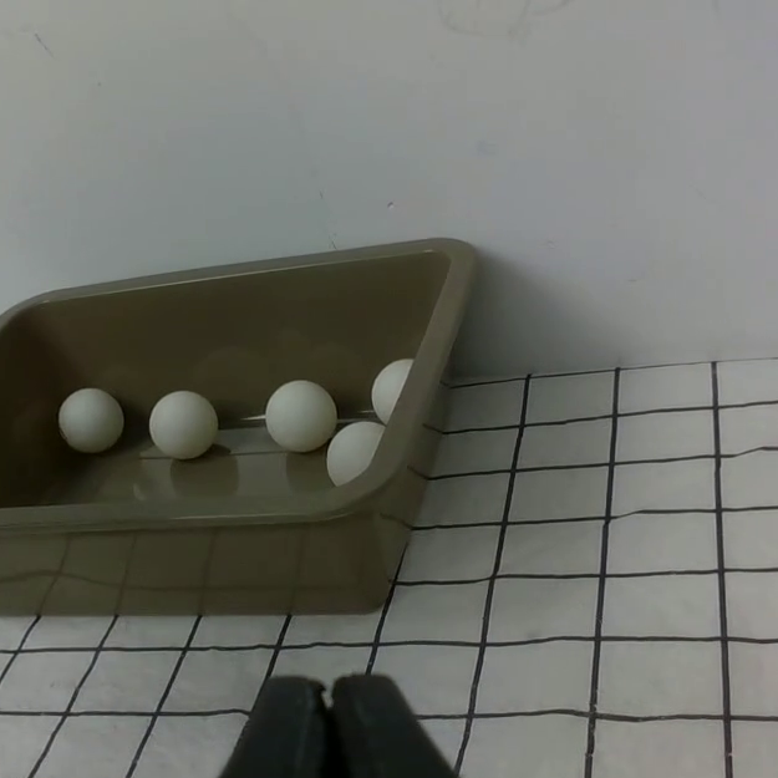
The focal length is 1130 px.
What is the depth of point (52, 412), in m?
0.699
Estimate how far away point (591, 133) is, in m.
0.542
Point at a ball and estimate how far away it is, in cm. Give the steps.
Position in the image: (303, 415)
Edge pixels: (269, 431), (333, 400)
Span in pixels = √((333 - 269)² + (431 - 400)²) = 71 px
Actual span ≈ 3.9 cm
Distance from the camera = focal length · actual span / span in pixels = 1130 · 3.9 / 71 = 62.1 cm
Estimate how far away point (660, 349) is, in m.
0.605
